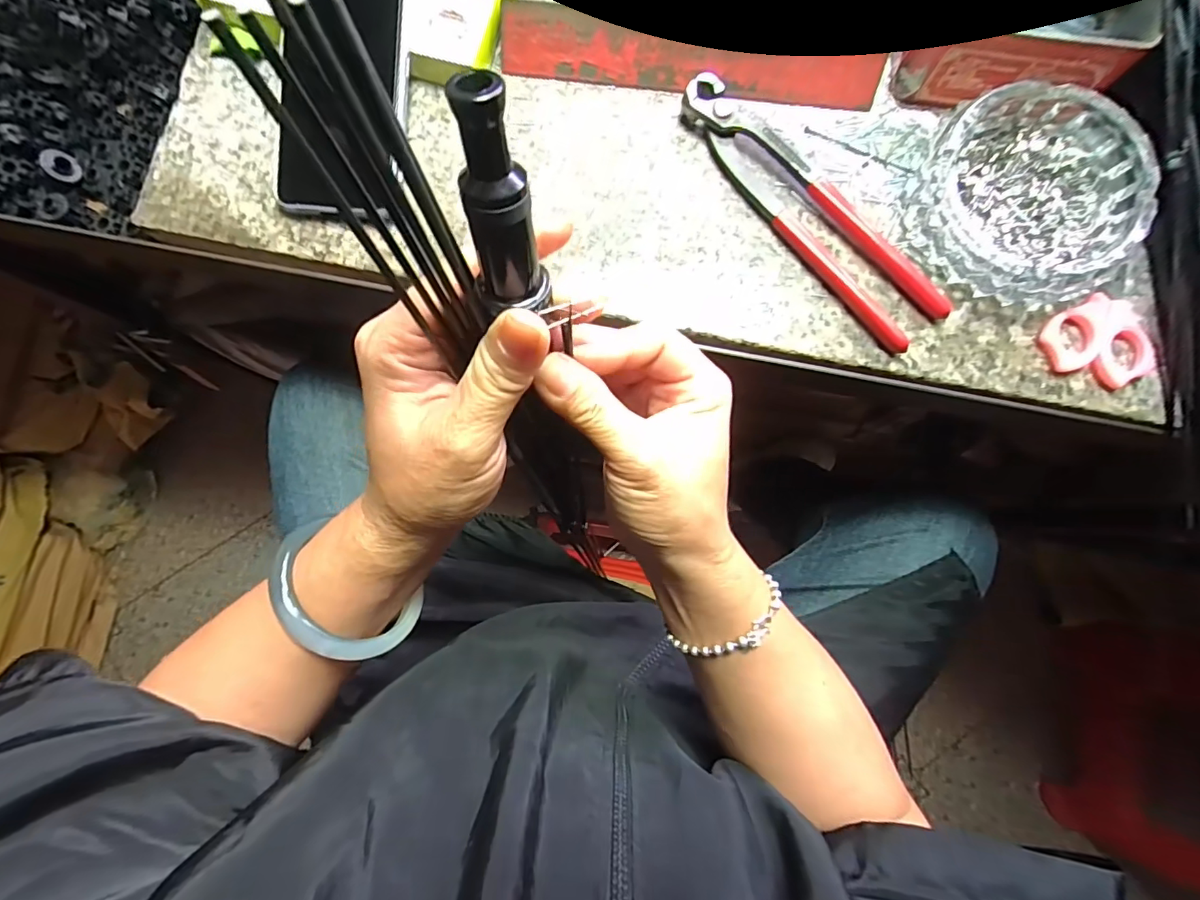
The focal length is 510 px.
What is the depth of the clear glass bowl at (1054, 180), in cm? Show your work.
Opposite edges: (920, 189), (1158, 189)
True span ~ 13.5 cm
Span in pixels = 1158 - 920 = 238 px
Depth = focal length * true span / span in pixels = 510 * 13.5 / 238 = 28.9 cm
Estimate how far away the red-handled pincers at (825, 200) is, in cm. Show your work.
Opposite edges: (697, 73), (934, 322)
True span ~ 20.4 cm
Span in pixels = sqrt((934 - 697)**2 + (322 - 73)**2) = 344 px
Depth = focal length * true span / span in pixels = 510 * 20.4 / 344 = 30.2 cm
